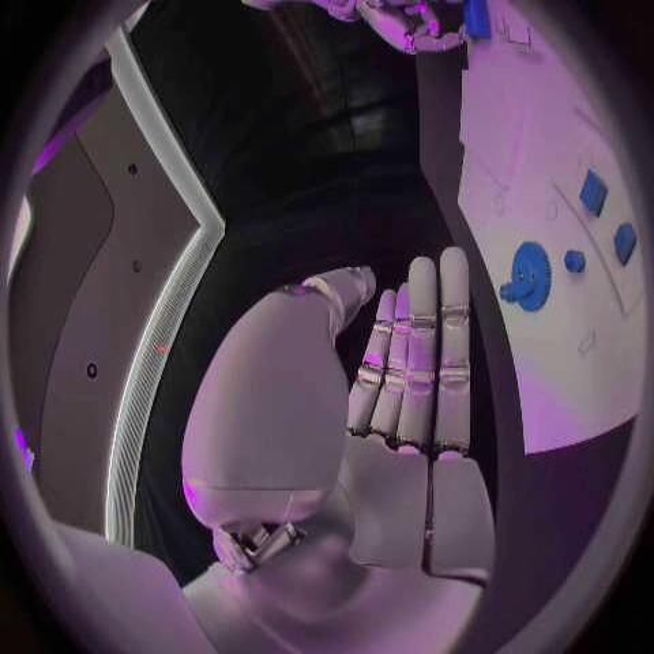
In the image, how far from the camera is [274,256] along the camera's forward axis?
38.15 inches

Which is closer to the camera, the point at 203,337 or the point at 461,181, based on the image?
the point at 461,181

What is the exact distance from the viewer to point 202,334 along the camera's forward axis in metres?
1.011

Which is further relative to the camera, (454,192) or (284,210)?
(284,210)

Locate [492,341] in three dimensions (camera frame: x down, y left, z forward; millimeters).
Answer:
(18, -277, 244)

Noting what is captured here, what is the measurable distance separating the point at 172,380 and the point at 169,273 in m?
0.663

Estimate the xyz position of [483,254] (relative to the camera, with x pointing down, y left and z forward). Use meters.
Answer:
(-0.104, -0.269, 0.251)

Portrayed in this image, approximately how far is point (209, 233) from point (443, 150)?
5.471ft

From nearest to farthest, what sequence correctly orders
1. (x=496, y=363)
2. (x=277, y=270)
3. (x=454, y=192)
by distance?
(x=496, y=363) < (x=454, y=192) < (x=277, y=270)

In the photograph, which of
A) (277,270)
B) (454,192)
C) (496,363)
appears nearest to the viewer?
(496,363)

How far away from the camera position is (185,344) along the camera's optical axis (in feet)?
3.486

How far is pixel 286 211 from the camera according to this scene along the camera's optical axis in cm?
109.0

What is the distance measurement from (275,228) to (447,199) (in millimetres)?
974

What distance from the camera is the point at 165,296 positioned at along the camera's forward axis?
1080 mm

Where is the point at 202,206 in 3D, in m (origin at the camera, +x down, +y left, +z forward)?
(-0.834, 1.090, 1.247)

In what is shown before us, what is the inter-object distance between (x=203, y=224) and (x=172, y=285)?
49.3cm

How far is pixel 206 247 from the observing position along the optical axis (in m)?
1.311

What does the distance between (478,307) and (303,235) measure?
0.861 metres

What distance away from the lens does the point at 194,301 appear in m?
1.203

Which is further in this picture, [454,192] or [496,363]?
[454,192]

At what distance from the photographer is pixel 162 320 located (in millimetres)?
1066

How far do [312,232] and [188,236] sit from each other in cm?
113.5

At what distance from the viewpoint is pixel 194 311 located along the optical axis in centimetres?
115.3
